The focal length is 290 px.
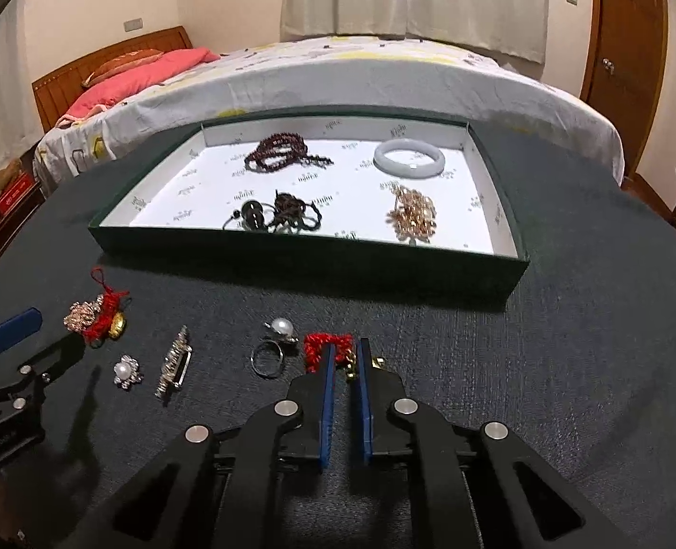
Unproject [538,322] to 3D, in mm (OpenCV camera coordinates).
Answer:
(117, 28, 140)

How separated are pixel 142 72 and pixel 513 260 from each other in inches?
61.35

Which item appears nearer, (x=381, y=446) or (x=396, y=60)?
(x=381, y=446)

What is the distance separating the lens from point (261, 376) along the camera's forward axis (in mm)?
134

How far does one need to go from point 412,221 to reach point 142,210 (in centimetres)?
26.1

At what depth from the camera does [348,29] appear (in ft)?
4.235

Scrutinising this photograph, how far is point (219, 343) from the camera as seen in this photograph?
5.77 inches

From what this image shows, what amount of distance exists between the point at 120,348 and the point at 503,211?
0.877ft

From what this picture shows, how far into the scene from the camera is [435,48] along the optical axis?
0.921m

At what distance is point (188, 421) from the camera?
4.62 inches

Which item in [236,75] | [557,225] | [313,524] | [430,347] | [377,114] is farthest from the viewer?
[236,75]

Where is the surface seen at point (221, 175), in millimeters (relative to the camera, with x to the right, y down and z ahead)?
(-121, -103, 272)

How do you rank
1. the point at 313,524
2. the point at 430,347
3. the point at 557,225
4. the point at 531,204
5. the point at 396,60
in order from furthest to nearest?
the point at 396,60, the point at 531,204, the point at 557,225, the point at 430,347, the point at 313,524

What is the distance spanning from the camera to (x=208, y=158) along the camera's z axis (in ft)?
1.009

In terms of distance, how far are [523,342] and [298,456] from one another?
5.25 inches

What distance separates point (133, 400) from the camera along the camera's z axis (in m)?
0.123

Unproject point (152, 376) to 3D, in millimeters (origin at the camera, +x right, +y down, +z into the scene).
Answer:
(-106, 57, 133)

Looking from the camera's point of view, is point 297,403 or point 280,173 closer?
point 297,403

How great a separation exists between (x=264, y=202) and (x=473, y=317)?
0.585 feet

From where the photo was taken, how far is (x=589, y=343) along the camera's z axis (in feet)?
0.408

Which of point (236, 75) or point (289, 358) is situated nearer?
point (289, 358)

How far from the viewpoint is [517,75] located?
1.527 ft

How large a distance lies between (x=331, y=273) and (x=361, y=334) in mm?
38
